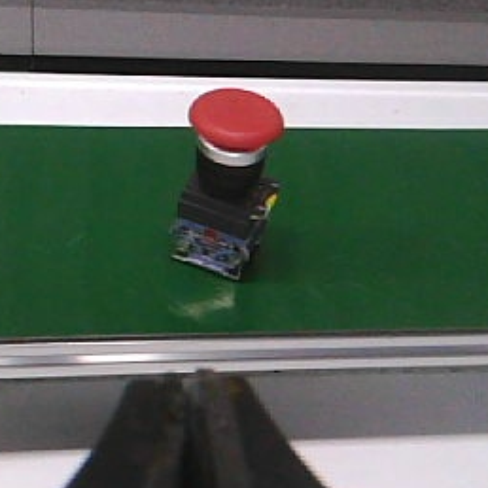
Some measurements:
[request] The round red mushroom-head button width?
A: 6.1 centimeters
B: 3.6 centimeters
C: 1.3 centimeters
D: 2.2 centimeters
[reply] B
